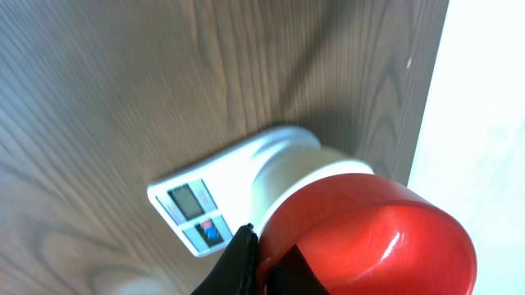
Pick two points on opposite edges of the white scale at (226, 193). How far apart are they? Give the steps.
Actual span ≈ 21.9 cm
Edges: (170, 226), (333, 150)
Span in the image = √((333 - 170)² + (226 - 150)²) = 180 px
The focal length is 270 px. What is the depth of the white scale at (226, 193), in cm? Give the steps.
Depth = focal length × actual span / span in the image = 270 × 21.9 / 180 = 32.9 cm
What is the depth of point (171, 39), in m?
0.230
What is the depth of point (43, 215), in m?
0.262
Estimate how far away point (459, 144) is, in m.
0.452
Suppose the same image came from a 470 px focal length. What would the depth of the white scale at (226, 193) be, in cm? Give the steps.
Depth = focal length × actual span / span in the image = 470 × 21.9 / 180 = 57.2 cm
